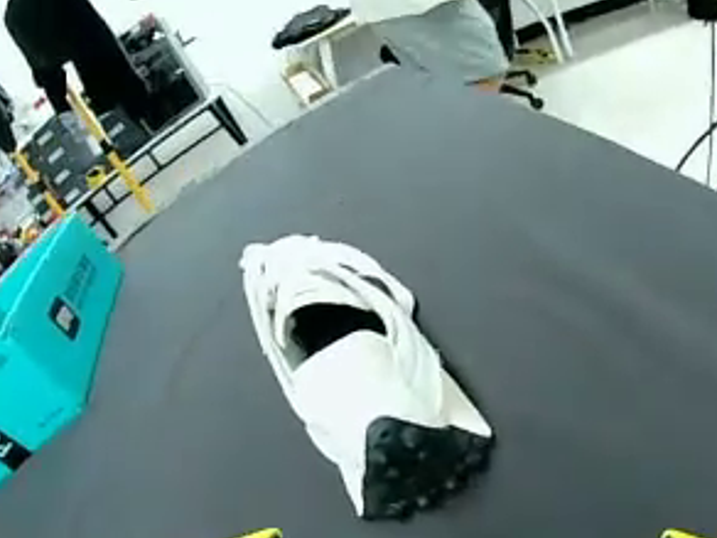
Operator: For this image, is the spot at column 349, row 411 less than 30 cm away from the camera?
Robot: yes
Operator: depth of the spot at column 187, row 99
Answer in cm.
Robot: Close to 271.5 cm.
Operator: Is the spot at column 511, row 217 farther from the camera than the spot at column 293, row 11, or is it the other way around?
Robot: That would be the spot at column 293, row 11.
Operator: Which is at a greater distance from the camera, the spot at column 62, row 492 or the spot at column 303, row 136?
Robot: I'd go with the spot at column 303, row 136.
Operator: I'd like the distance from the camera to the spot at column 553, row 249. Answer in cm.
Robot: 38.9 cm, roughly.
